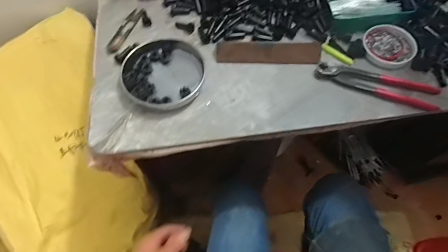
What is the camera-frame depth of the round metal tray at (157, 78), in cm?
51.9
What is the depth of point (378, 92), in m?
0.487
